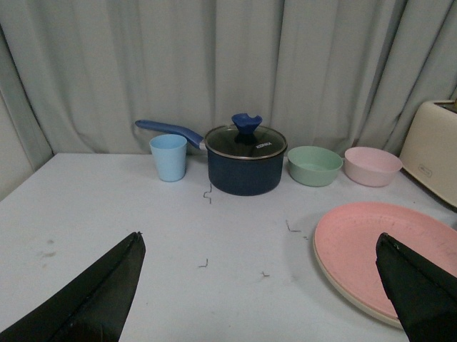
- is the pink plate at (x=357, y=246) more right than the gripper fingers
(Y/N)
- Y
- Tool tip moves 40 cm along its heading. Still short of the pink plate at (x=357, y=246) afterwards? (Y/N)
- N
